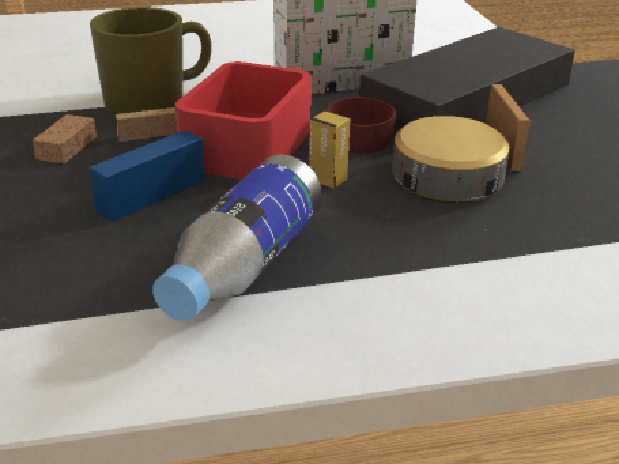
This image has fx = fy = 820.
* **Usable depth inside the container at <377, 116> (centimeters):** 2.3
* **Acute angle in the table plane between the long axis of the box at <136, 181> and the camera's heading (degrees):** 43
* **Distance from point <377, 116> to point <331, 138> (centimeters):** 11.7
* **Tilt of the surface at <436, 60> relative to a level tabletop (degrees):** 0
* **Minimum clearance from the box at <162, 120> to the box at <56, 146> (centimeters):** 1.8
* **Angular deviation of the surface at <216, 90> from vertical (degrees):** 0
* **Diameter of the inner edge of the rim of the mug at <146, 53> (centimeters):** 7.2
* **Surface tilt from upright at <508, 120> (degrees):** 1
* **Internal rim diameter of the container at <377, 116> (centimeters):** 5.4
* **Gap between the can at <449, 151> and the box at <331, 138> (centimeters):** 3.5
